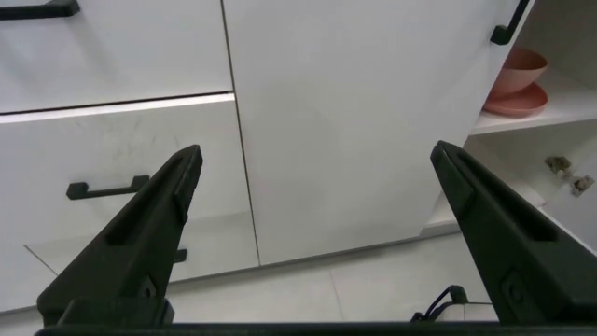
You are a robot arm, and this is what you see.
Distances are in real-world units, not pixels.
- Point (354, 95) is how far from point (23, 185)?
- Taking depth into account, point (23, 185) and point (354, 95) are 455 millimeters apart.
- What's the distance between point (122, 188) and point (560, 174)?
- From point (122, 188) to point (560, 174) it is 945 millimeters.
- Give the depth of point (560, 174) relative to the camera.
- The z-distance from the camera to point (560, 174) is 760 millimeters.
